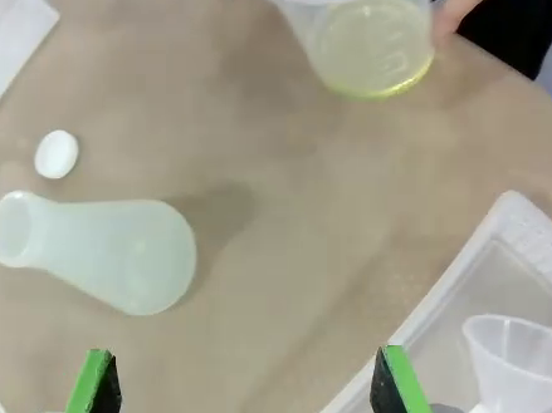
**Question:** The spot at x=200, y=226 — depth in inches?
**Answer:** 15.7

**Question:** The spot at x=506, y=75 — depth in inches?
**Answer:** 13.9

**Question:** The spot at x=179, y=352 — depth in inches?
**Answer:** 14.9

**Question:** The spot at x=296, y=171 — depth in inches?
**Answer:** 15.1

**Question:** The spot at x=110, y=348 — depth in inches?
**Answer:** 15.7

**Question:** The spot at x=63, y=342 — depth in inches?
**Answer:** 16.4

